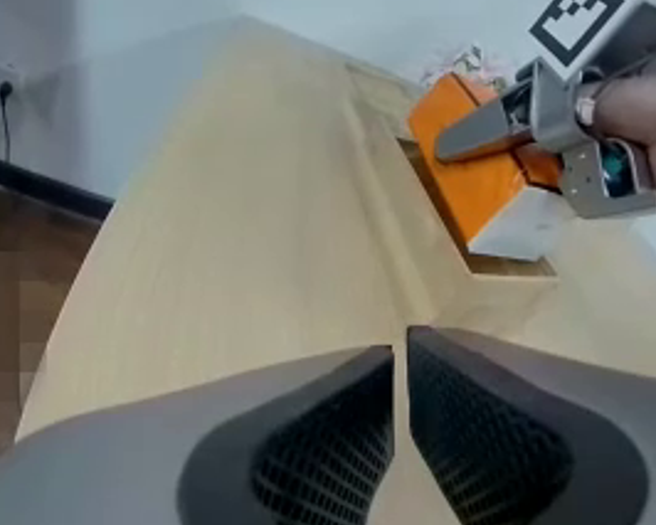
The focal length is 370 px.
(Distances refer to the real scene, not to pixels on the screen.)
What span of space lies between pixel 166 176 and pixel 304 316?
0.160 metres

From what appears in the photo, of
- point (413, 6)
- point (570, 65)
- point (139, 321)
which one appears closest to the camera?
point (570, 65)

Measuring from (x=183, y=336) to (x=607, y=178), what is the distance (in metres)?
0.266

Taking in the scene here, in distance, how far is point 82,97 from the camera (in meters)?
0.814

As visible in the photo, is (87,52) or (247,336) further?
(87,52)

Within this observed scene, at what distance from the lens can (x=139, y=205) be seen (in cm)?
26.7

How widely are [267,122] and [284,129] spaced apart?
23 millimetres

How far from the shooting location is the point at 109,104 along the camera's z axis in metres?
0.834

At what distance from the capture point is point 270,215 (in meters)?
0.323

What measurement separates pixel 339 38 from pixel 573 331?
0.753m

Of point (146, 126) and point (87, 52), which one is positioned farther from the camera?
point (146, 126)

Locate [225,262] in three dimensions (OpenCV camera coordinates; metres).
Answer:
(-0.072, 0.001, 0.270)

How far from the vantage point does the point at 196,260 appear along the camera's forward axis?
26.0cm

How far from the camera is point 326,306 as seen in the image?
0.280 meters

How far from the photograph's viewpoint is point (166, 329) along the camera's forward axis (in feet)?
0.721

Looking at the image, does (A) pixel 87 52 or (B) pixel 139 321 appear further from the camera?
(A) pixel 87 52

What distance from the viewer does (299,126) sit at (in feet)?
1.478

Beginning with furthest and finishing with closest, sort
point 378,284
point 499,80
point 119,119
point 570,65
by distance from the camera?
point 119,119 > point 499,80 > point 378,284 > point 570,65

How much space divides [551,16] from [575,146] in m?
0.090

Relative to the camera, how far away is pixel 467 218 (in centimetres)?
26.6

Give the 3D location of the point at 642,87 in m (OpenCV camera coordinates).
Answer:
(0.176, -0.090, 0.146)

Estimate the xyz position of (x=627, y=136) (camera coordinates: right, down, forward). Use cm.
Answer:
(17.5, -6.5, 16.4)

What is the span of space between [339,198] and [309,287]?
0.409ft
